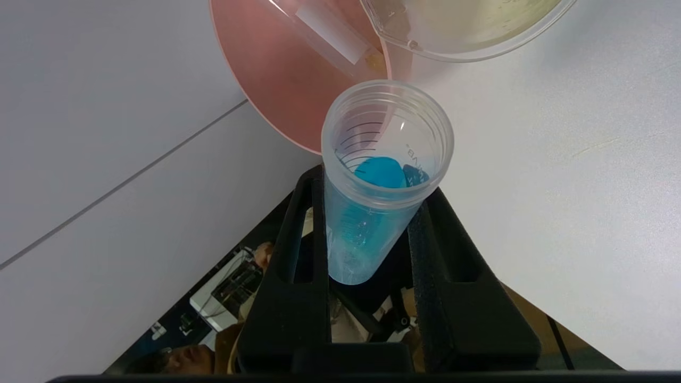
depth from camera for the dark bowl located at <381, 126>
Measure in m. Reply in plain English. I can't spot any dark bowl.
What's the distance between the pink bowl located at <271, 79> and point <142, 32> (m)? Reply in plain English. My estimate is 0.106 meters.
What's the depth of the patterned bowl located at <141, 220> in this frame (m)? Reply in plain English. I don't see the patterned bowl anywhere in the frame.
